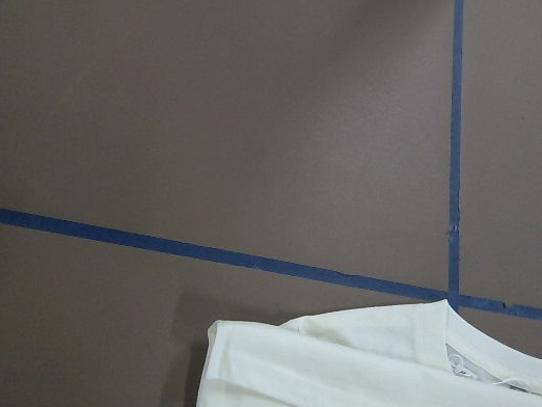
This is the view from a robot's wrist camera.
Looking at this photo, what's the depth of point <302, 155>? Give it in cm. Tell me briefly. In camera coordinates, point <302, 155> has a depth of 39.5 centimetres.
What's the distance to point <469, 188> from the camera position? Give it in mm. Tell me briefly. The z-distance from the camera to point <469, 188> is 426 millimetres.
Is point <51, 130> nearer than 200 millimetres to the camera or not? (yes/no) no
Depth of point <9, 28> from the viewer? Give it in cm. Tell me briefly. Seen from the camera, point <9, 28> lies at a depth of 36.6 centimetres.
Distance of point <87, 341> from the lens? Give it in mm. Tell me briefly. Point <87, 341> has a depth from the camera of 319 millimetres.
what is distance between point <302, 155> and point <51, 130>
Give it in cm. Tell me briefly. The distance separating point <302, 155> and point <51, 130> is roughly 19.0 centimetres.
